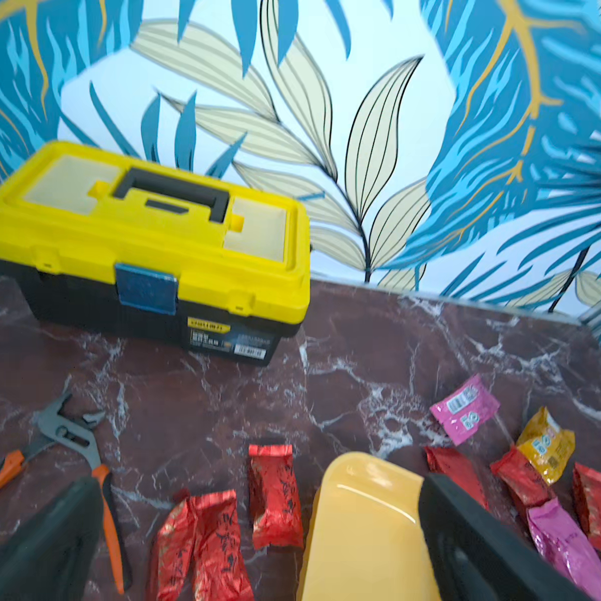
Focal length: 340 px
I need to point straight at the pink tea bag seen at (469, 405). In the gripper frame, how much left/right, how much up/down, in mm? right by 275 millimetres, down by 228 millimetres
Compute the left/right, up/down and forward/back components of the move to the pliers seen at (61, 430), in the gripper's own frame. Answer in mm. left by 197 millimetres, down by 173 millimetres, forward by 182 millimetres
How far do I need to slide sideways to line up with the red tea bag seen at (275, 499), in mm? right by 16 millimetres
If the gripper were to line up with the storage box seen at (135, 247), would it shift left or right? left
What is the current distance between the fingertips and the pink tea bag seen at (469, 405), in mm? 450 millimetres
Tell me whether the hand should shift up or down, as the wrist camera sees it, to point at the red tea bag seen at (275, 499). down
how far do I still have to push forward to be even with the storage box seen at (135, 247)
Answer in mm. 246 millimetres
